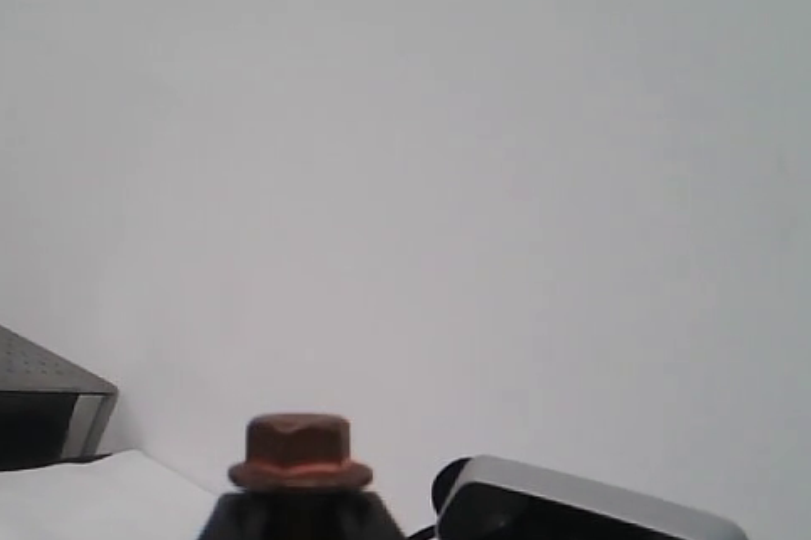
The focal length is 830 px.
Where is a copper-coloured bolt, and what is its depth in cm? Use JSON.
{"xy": [296, 450], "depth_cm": 11.1}
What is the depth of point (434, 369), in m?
0.770
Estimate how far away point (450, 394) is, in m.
0.763
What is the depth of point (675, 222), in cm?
69.6
